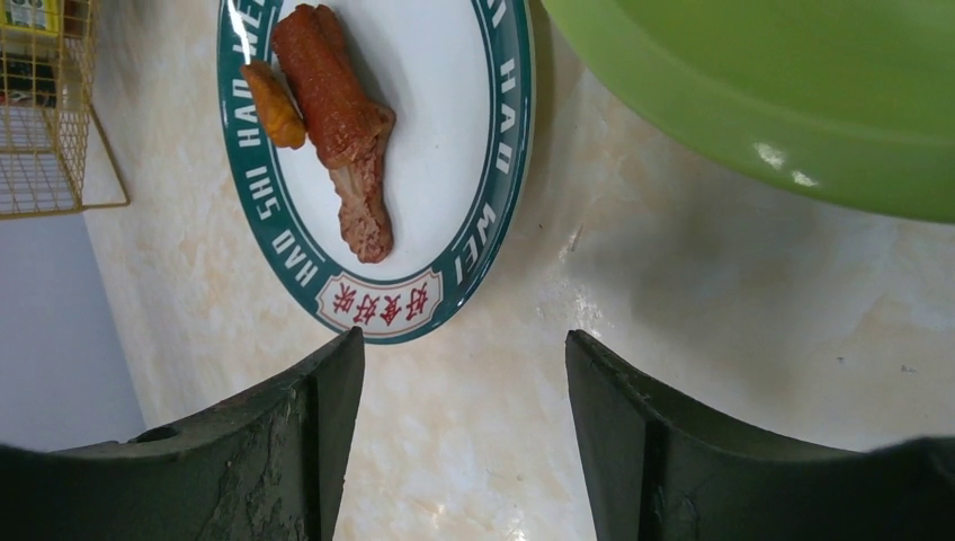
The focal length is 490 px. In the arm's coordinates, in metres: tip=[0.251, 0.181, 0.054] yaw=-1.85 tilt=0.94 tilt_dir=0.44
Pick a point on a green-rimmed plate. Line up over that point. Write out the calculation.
Green-rimmed plate: at (443, 53)
Where the gripper would land: (543, 311)
Error right in the picture ≈ -0.040 m
Error up in the picture ≈ 0.093 m
Picture right, in the arm's axes = (cos(yaw), sin(yaw)) = (cos(-1.85), sin(-1.85)) = (-0.276, -0.961)
Picture up, in the arm's axes = (-sin(yaw), cos(yaw)) = (0.961, -0.276)
Move = error right × picture right + error up × picture up = -0.040 × (-0.276, -0.961) + 0.093 × (0.961, -0.276) = (0.100, 0.013) m
New position = tip + move = (0.251, 0.181) + (0.100, 0.013) = (0.351, 0.194) m
Length of the move = √(0.100² + 0.013²) = 0.101 m
Lined up already (within 0.02 m)? 0.101 ≥ 0.02, so no
